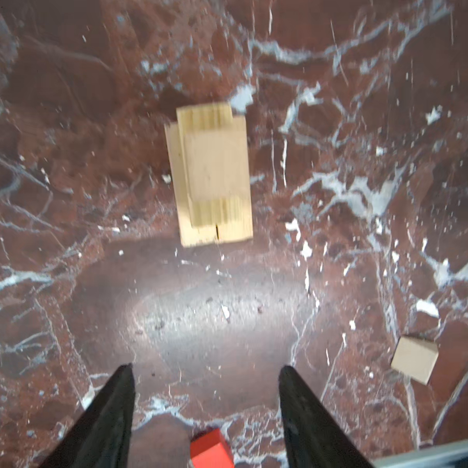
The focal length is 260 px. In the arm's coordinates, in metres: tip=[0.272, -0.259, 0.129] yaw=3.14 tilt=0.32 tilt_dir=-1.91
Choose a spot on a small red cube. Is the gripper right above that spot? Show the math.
Small red cube: pixel (210, 449)
Where the gripper would land: (190, 274)
Gap right in the image ≈ 0.014 m
Gap up in the image ≈ -0.148 m
Image right, in the arm's axes = (cos(yaw), sin(yaw)) = (cos(3.14), sin(3.14)) = (-1.000, 0.002)
Image up, in the arm's axes = (-sin(yaw), cos(yaw)) = (-0.002, -1.000)
Move = gap right × image right + gap up × image up = 0.014 × (-1.000, 0.002) + (-0.148) × (-0.002, -1.000) = (-0.014, 0.148) m
Goal = tip + move = (0.272, -0.259) + (-0.014, 0.148) = (0.258, -0.111) m
Length of the move = √((-0.014)² + 0.148²) = 0.149 m
Lined up (within 0.02 m)? 0.149 ≥ 0.02, so no
